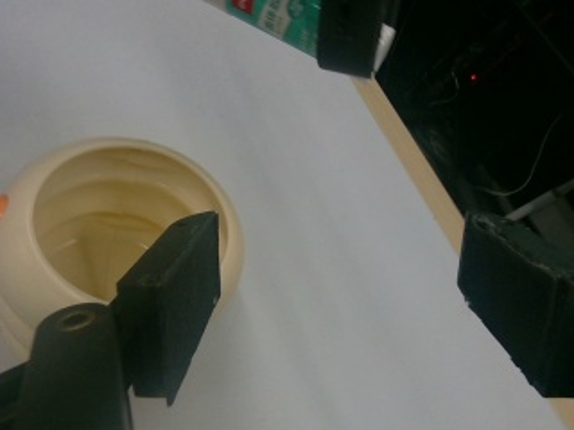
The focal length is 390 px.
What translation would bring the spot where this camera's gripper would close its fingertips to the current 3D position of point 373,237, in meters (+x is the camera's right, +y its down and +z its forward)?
(0.073, 0.016, 0.276)

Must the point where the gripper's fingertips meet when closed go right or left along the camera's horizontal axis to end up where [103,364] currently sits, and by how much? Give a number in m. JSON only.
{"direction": "left", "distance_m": 0.040}

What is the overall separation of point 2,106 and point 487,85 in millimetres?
2007

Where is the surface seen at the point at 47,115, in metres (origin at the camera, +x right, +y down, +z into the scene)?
(-0.169, -0.071, 0.282)

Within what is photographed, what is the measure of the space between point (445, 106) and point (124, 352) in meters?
2.116

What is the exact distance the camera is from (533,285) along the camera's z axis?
2.82 inches

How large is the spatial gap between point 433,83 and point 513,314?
1.995 m

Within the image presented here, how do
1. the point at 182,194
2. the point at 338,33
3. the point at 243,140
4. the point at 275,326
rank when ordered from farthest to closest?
the point at 243,140 > the point at 275,326 > the point at 182,194 > the point at 338,33

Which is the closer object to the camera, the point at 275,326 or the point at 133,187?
the point at 133,187

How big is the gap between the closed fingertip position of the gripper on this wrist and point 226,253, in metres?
0.079

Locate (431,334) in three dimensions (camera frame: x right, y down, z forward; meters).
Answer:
(0.134, 0.111, 0.355)

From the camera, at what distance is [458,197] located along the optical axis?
174.8cm

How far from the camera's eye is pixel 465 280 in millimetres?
97

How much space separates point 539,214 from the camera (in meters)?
1.478

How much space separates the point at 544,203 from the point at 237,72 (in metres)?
1.473

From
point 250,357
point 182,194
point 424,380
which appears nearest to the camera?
point 182,194

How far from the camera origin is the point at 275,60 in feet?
1.522

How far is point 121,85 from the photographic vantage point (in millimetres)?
330

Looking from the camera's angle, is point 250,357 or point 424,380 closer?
point 250,357

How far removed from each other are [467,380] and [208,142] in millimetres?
317

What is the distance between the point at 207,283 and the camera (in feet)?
0.303

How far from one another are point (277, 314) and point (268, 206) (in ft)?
0.313

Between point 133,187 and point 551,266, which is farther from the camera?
point 133,187

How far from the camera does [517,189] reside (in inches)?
63.59

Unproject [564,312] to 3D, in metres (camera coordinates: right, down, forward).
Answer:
(0.048, 0.017, 0.066)

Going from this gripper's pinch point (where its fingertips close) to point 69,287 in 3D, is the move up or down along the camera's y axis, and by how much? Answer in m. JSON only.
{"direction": "down", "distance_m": 0.019}

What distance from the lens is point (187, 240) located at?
0.084 meters
